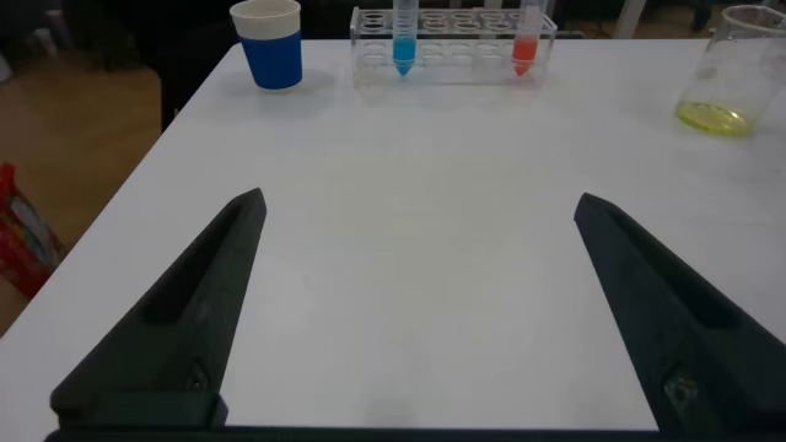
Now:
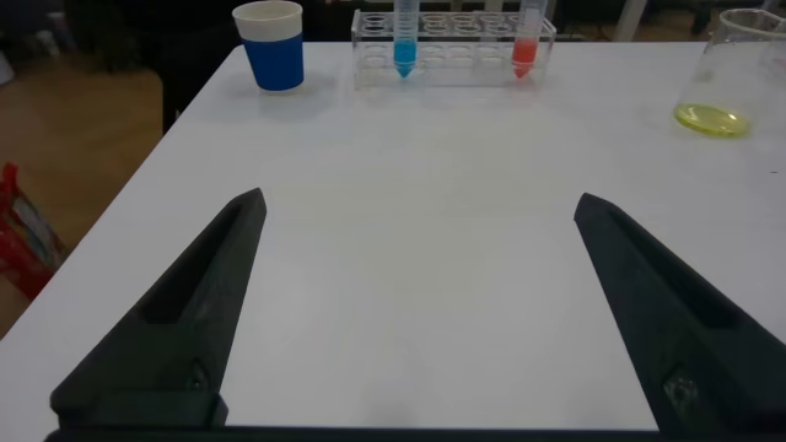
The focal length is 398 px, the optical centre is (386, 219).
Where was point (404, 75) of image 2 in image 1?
[403, 73]
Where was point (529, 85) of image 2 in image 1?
[530, 83]
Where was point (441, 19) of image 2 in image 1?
[440, 16]
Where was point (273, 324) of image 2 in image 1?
[271, 325]
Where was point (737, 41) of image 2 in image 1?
[739, 38]
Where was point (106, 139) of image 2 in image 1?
[104, 137]
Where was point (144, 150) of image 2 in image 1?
[143, 148]
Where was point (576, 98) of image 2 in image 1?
[577, 96]
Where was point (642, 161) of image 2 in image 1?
[643, 159]
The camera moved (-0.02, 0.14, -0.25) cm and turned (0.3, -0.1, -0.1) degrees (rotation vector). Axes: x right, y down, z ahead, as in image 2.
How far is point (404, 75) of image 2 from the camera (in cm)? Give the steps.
Match in image 1: (403, 73)
Lens distortion: small
Without the rotation = (403, 73) rotated by (-0.3, 0.1, 0.1) degrees = (404, 75)
Parallax in x = 404 − 404 = 0 px, too small to triangulate
Depth ≈ 50.1 cm
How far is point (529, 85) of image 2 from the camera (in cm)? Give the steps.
Match in image 1: (530, 83)
Lens distortion: small
Without the rotation = (530, 83) rotated by (-0.3, 0.1, 0.1) degrees = (531, 85)
Parallax in x = 531 − 529 = 2 px, too small to triangulate
Depth ≈ 50.6 cm
